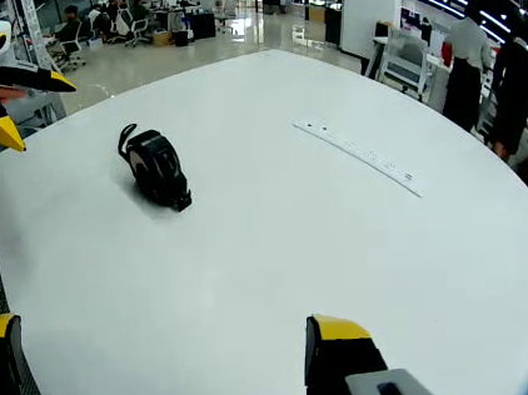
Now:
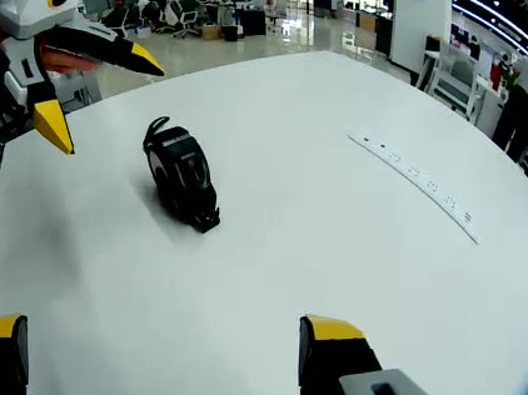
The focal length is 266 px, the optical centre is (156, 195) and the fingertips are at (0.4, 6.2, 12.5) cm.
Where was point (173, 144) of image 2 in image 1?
[149, 143]
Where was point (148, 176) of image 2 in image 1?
[127, 174]
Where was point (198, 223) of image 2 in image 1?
[175, 204]
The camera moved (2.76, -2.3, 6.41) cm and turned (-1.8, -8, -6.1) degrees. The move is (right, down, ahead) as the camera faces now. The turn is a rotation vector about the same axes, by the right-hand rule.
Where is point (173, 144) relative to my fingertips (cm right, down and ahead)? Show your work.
In image 1: (149, 143)
Lens distortion: small
Without the rotation = (149, 143) rotated by (1.8, 8, 6.1) degrees = (192, 135)
Shift in x = 192 - 173 = 19 px
Pixels from centre = 192 - 156 = 36 px
Depth = (focal length × move right - pixels from centre × move ahead) / shift = (266 × 2.76 - 36 × 6.41) / 19 = (734.16 - 230.76) / 19 = 503.4 / 19 = 26.5 cm
Right of the camera = (x - centre x) × depth / focal length = (173 - 156) × 26.5 / 266 = 1.7 cm
Down from the camera = (y - centre y) × depth / focal length = (144 - 195) × 26.5 / 266 = -5.1 cm
Offset = (right, down, depth) - fingertips = (1.7, -5.1, 26.5) - (0.4, 6.2, 12.5) = (1.3, -11.3, 14.0) cm
If I closed now, would that point be between the fingertips? no
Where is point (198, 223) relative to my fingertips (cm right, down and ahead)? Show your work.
In image 1: (175, 204)
Lens distortion: small
Without the rotation = (175, 204) rotated by (1.8, 8, 6.1) degrees = (212, 200)
Shift in y = 200 - 223 = -23 px
Pixels from centre = 200 - 195 = 5 px
Depth = (focal length × move down - pixels from centre × move ahead) / shift = (266 × (-2.3) - 5 × 6.41) / (-23) = (-611.8 - 32.05) / (-23) = -643.85 / (-23) = 28.0 cm
Right of the camera = (x - centre x) × depth / focal length = (198 - 156) × 28.0 / 266 = 4.4 cm
Down from the camera = (y - centre y) × depth / focal length = (223 - 195) × 28.0 / 266 = 2.9 cm
Offset = (right, down, depth) - fingertips = (4.4, 2.9, 28.0) - (0.4, 6.2, 12.5) = (4.0, -3.3, 15.5) cm
If I closed now, would that point be between the fingertips? no
